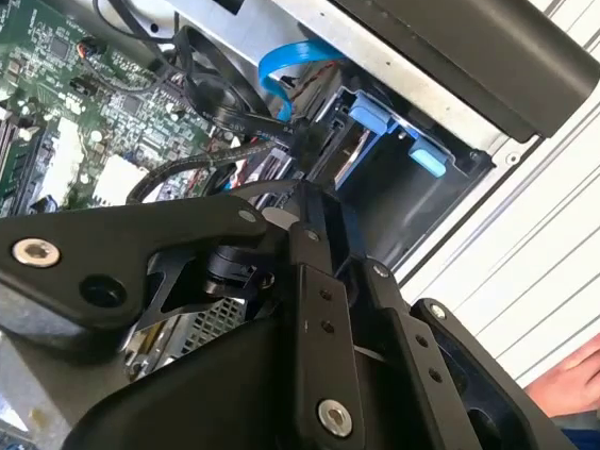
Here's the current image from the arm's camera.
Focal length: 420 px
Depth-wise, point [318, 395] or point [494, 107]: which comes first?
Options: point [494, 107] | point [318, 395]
point [318, 395]
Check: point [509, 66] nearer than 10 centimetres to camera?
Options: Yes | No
No
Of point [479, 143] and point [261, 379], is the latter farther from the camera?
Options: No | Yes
No
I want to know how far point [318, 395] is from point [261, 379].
1.2 centimetres
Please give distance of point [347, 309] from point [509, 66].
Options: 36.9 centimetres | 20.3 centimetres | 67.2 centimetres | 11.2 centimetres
11.2 centimetres
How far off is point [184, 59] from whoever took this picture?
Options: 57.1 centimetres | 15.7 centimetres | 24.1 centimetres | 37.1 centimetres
15.7 centimetres
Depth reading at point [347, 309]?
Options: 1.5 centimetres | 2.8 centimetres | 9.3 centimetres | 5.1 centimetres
9.3 centimetres
